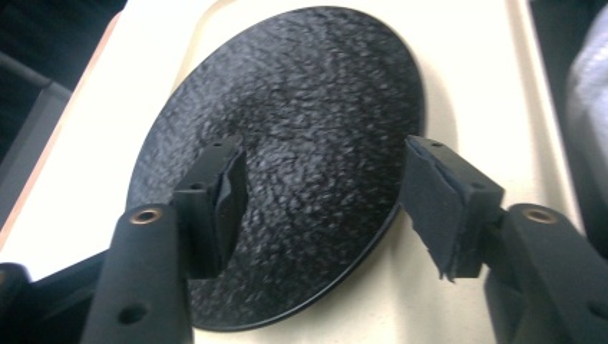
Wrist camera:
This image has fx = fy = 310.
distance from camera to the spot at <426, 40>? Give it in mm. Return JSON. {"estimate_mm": 188}
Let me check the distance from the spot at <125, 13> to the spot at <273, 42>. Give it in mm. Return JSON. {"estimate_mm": 434}
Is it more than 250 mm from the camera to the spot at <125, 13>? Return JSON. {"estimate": true}
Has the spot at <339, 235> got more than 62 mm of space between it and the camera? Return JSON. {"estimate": true}
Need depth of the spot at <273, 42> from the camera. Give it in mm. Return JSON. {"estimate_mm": 222}
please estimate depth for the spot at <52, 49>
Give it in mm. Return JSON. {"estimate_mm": 1535}
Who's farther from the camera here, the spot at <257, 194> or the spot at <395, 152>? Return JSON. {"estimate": "spot at <257, 194>"}
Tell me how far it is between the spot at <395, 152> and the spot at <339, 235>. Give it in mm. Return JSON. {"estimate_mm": 47}
